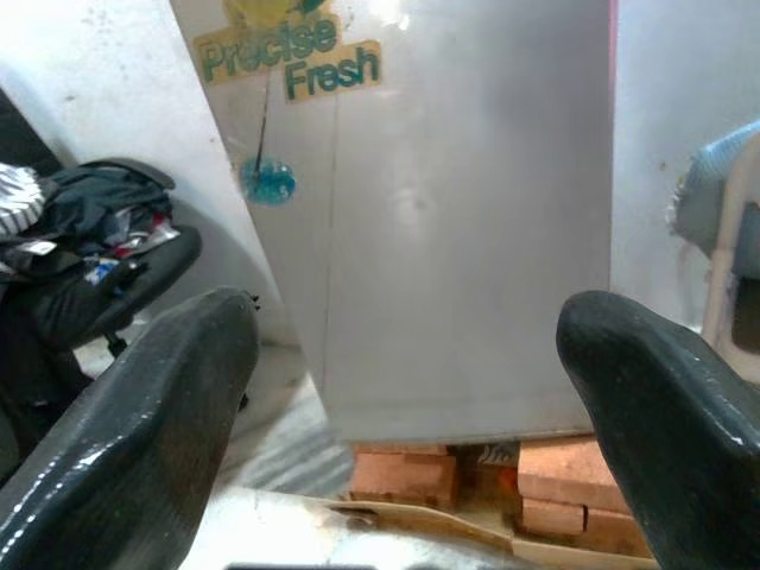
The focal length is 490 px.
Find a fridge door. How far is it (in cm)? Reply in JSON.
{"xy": [463, 214], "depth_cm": 62.6}
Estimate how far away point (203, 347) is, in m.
0.074
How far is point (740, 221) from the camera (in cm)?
59.6
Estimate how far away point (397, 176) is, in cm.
61.6
